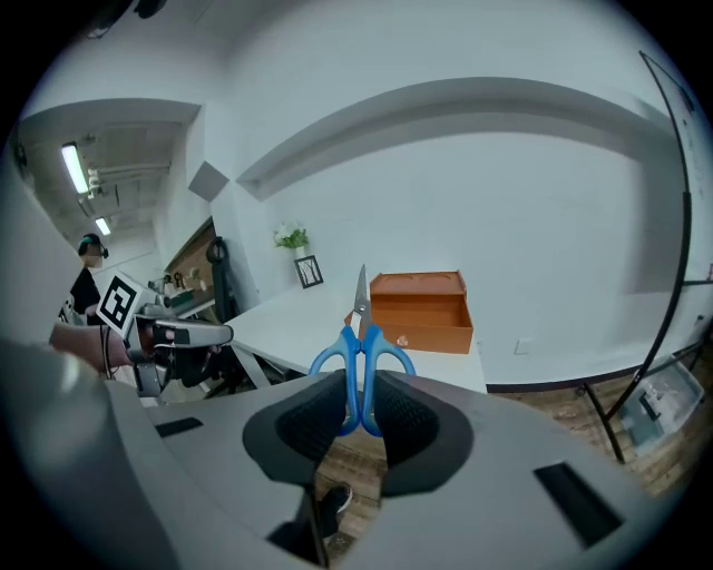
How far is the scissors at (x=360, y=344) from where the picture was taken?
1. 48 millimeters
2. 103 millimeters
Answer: 2. 103 millimeters
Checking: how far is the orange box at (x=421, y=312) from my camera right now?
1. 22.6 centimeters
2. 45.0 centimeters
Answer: 2. 45.0 centimeters
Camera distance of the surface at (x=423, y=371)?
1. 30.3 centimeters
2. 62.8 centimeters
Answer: 1. 30.3 centimeters
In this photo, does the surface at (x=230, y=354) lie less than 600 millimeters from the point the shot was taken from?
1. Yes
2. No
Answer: 2. No
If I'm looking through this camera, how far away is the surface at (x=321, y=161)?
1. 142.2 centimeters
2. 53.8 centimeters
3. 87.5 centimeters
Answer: 3. 87.5 centimeters
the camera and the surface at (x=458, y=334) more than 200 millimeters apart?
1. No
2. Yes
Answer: 2. Yes
